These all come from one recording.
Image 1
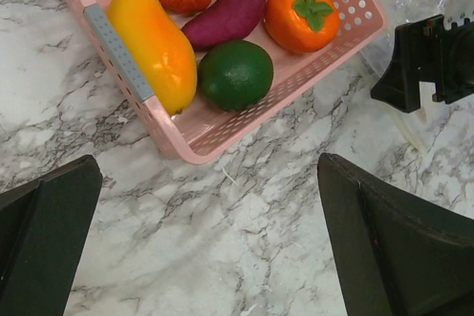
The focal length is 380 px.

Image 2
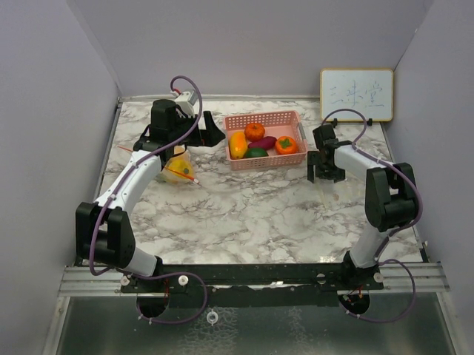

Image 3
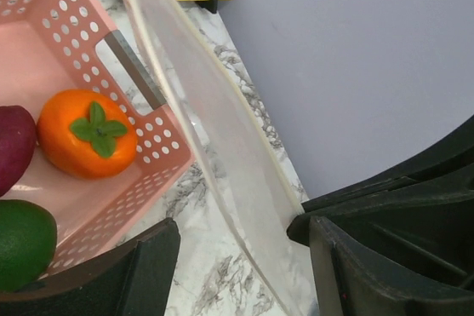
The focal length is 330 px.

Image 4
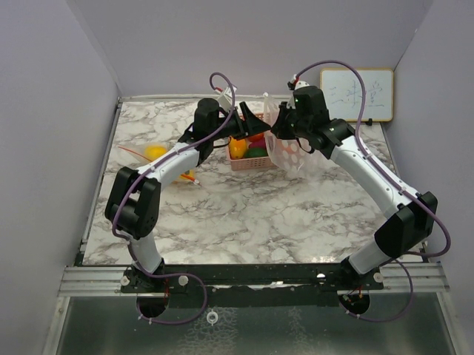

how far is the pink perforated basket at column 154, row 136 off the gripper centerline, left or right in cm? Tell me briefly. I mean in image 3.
For the pink perforated basket at column 154, row 136: 10.3 centimetres left.
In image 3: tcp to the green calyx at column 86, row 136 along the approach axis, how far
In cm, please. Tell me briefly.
Roughly 13.3 centimetres.
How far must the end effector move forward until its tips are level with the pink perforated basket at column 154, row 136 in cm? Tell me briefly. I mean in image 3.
Looks like 18.7 centimetres.
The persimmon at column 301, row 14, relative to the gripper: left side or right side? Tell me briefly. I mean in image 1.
The persimmon at column 301, row 14? right.
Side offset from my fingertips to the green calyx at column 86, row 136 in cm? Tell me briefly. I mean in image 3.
Just about 14.0 centimetres left.
